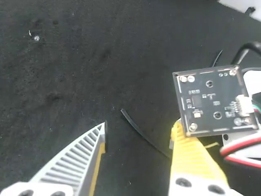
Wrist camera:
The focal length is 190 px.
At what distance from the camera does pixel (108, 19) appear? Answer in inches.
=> Maybe 10.9 inches.
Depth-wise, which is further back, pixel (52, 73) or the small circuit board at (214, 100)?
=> It would be pixel (52, 73).
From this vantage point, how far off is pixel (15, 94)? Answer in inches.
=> About 7.7 inches from the camera.
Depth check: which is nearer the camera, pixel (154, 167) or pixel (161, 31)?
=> Going with pixel (154, 167).
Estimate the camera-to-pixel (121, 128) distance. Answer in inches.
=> Estimated at 8.2 inches.
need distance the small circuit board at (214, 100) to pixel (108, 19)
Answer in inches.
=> Somewhere around 8.7 inches.
